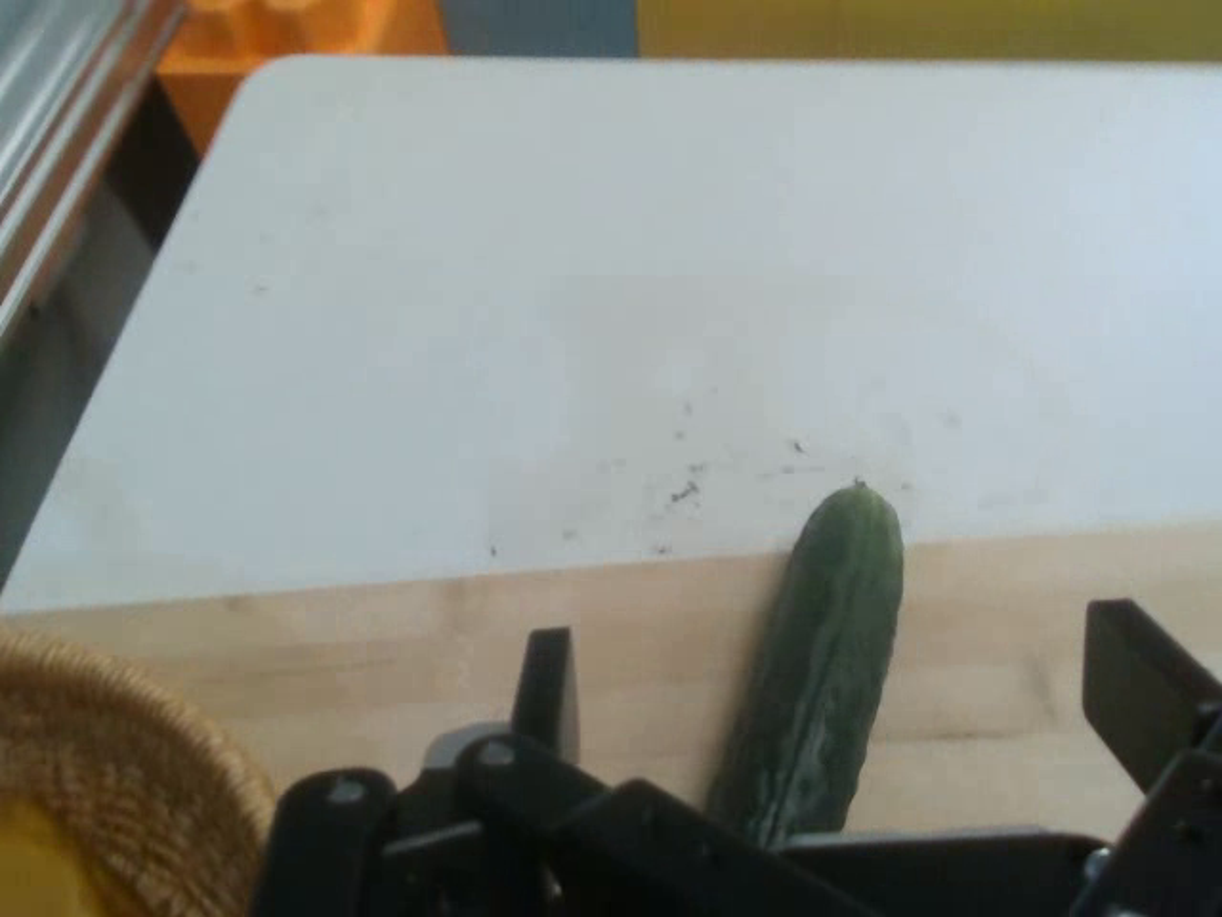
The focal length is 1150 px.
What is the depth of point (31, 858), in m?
0.322
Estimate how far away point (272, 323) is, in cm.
50.8
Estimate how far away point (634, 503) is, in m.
0.438
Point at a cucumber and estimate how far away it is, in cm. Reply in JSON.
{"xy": [799, 734], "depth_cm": 33.2}
